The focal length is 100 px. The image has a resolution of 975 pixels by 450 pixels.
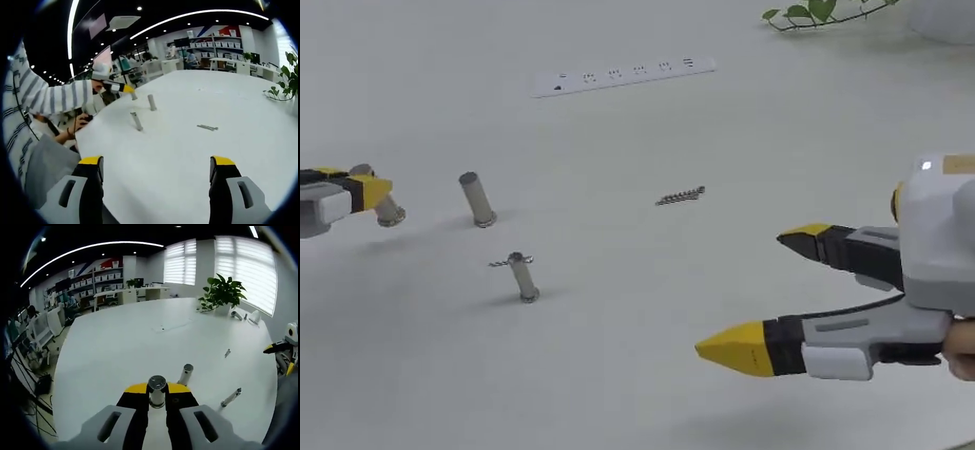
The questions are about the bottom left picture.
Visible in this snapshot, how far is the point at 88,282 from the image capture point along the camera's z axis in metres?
3.248

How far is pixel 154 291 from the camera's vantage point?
325.3cm

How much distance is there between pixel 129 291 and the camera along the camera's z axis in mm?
2449

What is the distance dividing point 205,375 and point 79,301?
528.7 centimetres

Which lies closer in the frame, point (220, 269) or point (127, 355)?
point (127, 355)

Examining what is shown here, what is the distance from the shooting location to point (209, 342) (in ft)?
1.164

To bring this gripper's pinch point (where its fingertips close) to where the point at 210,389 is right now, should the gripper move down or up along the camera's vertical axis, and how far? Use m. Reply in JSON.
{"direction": "down", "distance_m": 0.062}

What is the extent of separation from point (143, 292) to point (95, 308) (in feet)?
8.175

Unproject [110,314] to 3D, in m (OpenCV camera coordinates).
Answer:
(-0.320, -0.180, 0.628)

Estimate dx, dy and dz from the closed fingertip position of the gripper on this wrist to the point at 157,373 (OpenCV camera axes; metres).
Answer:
(0.002, 0.026, 0.126)

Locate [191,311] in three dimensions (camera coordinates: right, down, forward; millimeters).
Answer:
(278, -220, 698)

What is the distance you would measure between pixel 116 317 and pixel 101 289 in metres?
4.567

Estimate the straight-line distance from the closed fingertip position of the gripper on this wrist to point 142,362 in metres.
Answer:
0.160

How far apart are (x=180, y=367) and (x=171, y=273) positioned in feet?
13.256

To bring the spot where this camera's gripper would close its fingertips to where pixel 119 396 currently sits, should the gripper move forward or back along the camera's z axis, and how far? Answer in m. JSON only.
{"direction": "forward", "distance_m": 0.065}

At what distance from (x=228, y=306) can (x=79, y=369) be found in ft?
3.291

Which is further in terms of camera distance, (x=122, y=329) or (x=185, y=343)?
(x=122, y=329)

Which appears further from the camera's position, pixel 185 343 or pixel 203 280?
pixel 203 280

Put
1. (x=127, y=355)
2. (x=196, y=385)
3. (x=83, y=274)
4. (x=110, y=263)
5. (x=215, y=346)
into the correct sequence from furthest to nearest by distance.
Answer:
1. (x=110, y=263)
2. (x=83, y=274)
3. (x=215, y=346)
4. (x=127, y=355)
5. (x=196, y=385)

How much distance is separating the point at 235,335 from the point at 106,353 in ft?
2.029

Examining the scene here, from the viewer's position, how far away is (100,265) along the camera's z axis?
3.196 meters

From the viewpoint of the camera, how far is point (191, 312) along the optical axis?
67.3 cm

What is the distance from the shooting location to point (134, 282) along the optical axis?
275.7 centimetres

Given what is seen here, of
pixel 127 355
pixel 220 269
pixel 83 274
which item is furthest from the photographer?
pixel 83 274

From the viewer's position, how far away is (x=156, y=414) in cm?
15.3

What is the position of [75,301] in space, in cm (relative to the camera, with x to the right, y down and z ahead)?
(-308.4, -148.9, 265.7)

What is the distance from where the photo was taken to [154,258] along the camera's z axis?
3642 millimetres
